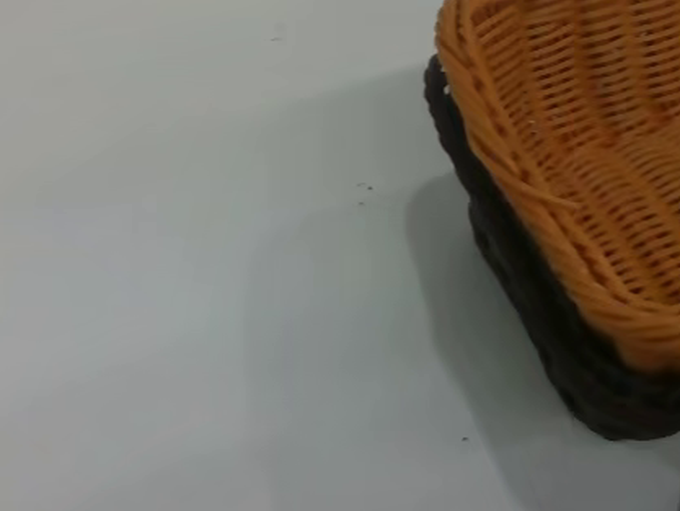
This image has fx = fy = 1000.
Q1. Which one's further back, the spot at column 64, row 31 or the spot at column 560, row 505? Return JSON.
A1. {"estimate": "spot at column 64, row 31"}

Q2. quick q: the spot at column 113, row 358 under 22 cm from the cam? Return JSON.
A2. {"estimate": false}

Q3. camera to the spot at column 405, row 72 distance pls
Give it in cm. Return JSON.
A3. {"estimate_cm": 56.3}

Q4. How long would a straight line from the spot at column 113, row 358 to the spot at column 405, row 72 be, in cm? Return JSON.
A4. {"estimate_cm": 22.9}

